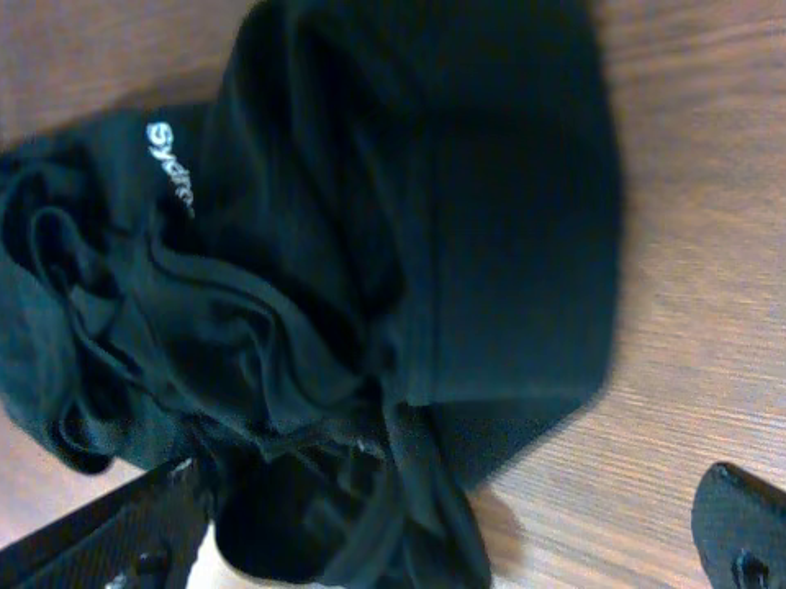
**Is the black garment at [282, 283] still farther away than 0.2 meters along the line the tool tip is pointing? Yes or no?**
no

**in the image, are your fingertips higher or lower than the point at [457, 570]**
higher

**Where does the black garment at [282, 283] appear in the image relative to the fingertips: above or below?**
above

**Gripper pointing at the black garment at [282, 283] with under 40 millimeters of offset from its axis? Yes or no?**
no

